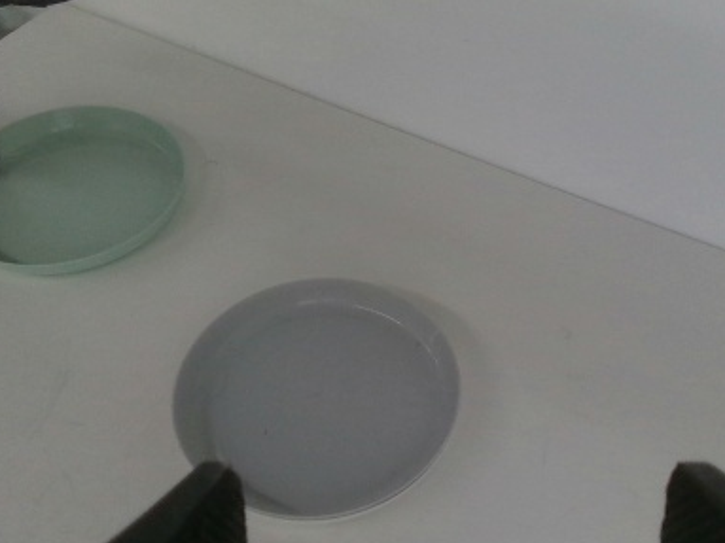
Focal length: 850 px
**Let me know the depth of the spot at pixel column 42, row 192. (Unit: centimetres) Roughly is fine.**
Maybe 70 centimetres.

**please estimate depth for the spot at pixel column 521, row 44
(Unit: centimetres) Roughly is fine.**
That's 65 centimetres.

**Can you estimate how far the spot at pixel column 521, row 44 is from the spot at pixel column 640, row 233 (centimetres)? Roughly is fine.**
I get 18 centimetres.

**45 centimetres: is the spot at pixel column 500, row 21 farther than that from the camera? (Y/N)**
Y.

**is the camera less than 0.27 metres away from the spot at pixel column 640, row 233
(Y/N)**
N.

